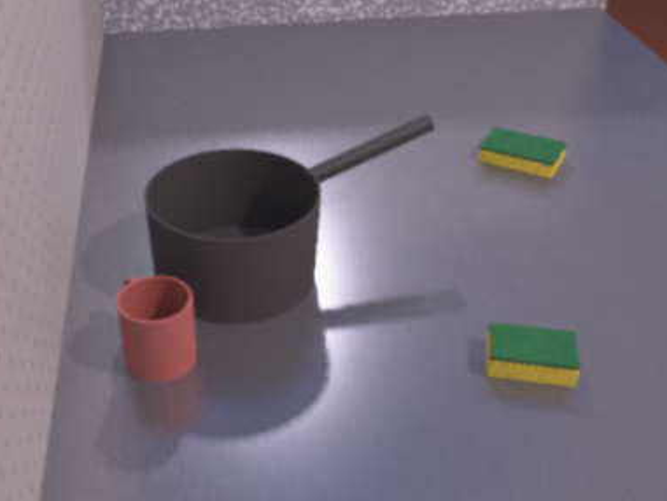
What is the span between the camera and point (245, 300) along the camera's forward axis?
37.11 inches

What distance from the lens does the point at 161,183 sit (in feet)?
3.320

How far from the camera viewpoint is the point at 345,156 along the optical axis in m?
1.031

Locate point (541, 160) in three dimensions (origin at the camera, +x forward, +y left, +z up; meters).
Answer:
(1.238, -0.282, 0.123)

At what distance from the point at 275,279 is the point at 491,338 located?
0.233m

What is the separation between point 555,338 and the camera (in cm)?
92.1

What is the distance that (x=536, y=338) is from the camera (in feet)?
3.018

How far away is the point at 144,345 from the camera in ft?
2.793

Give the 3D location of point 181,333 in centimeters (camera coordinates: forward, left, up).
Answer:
(85.9, 15.3, -8.4)

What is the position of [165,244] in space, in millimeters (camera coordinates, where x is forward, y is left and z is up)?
(927, 182, 7)

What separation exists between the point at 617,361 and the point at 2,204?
0.637m

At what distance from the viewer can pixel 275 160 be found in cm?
104.9

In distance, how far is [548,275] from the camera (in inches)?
41.74

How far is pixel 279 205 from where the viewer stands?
108.1 cm
